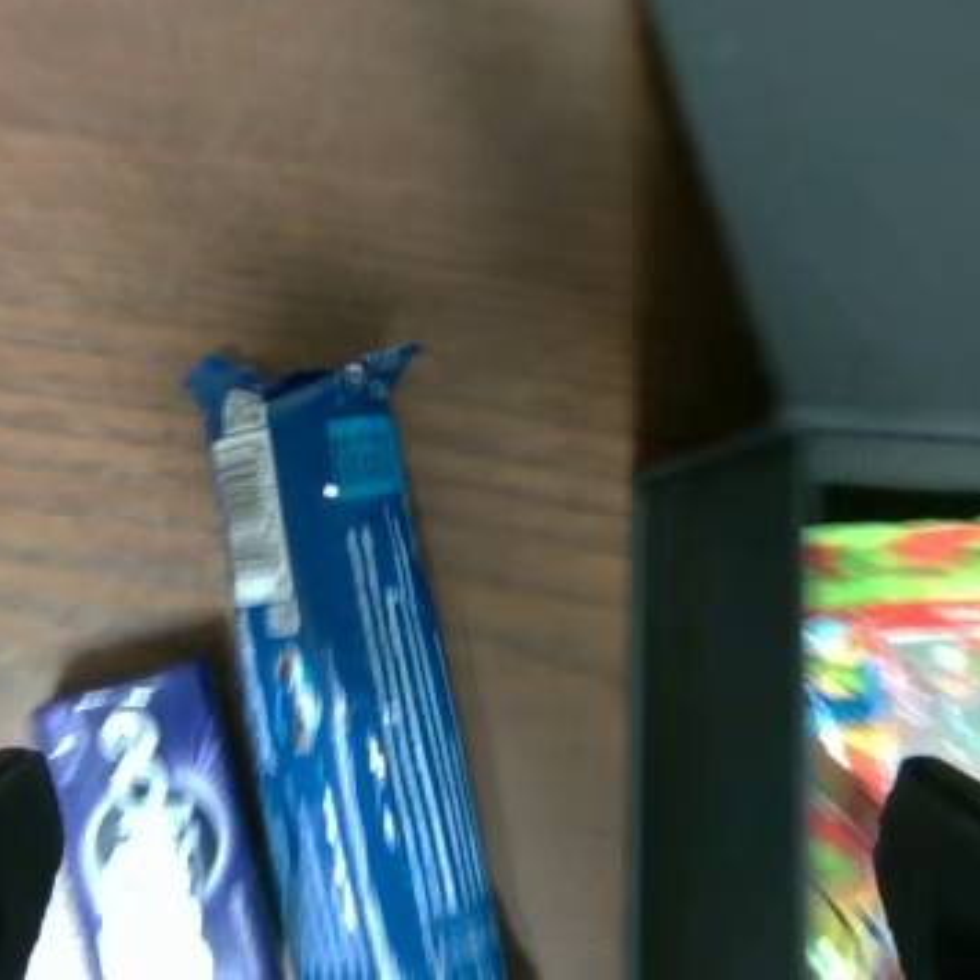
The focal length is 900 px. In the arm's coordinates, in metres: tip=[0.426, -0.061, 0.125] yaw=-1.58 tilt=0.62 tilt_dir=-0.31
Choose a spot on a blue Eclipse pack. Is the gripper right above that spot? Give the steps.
Blue Eclipse pack: at (365, 796)
Spot straight below the gripper: (364, 703)
Offset right in the picture ≈ 0.001 m
Offset up in the picture ≈ -0.020 m
Picture right, in the arm's axes = (cos(yaw), sin(yaw)) = (cos(-1.58), sin(-1.58)) = (-0.009, -1.000)
Picture up, in the arm's axes = (-sin(yaw), cos(yaw)) = (1.000, -0.009)
Move = offset right × picture right + offset up × picture up = 0.001 × (-0.009, -1.000) + (-0.020) × (1.000, -0.009) = (-0.020, -0.001) m
Goal = tip + move = (0.426, -0.061) + (-0.020, -0.001) = (0.406, -0.062) m
Distance to move = √((-0.020)² + (-0.001)²) = 0.02002 m
Lined up (within 0.02 m)? 0.02002 ≥ 0.02, so no
